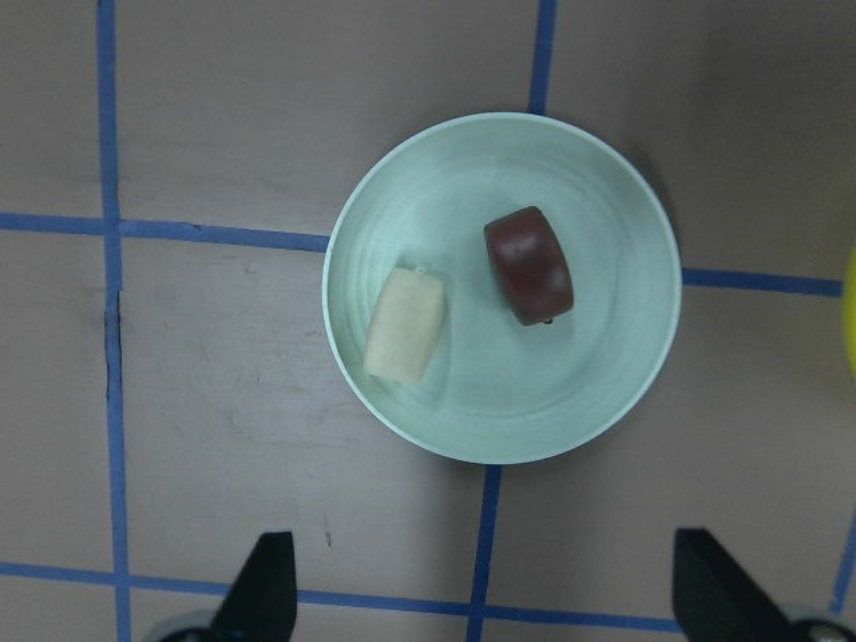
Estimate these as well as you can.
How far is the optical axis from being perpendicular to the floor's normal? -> 77°.
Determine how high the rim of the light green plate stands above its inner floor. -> 2 centimetres.
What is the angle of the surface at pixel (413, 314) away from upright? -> 64°.
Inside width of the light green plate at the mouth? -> 19 centimetres.
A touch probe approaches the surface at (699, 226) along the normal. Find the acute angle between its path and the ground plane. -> 90°.
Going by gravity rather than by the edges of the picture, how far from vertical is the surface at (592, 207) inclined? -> 81°.
